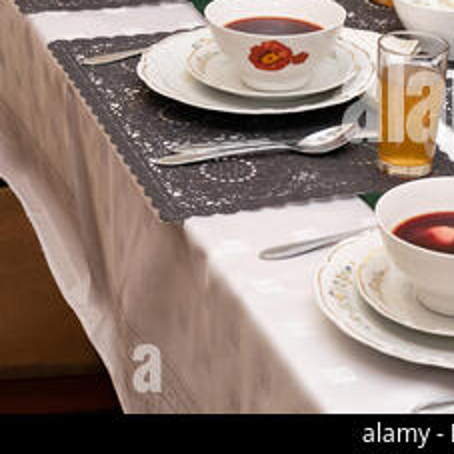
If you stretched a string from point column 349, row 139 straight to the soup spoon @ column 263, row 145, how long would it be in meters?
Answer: About 0.09 meters
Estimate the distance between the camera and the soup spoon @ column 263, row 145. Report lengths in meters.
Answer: About 1.89 meters
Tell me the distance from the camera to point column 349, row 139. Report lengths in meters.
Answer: About 1.92 meters
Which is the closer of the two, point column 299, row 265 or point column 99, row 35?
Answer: Point column 299, row 265
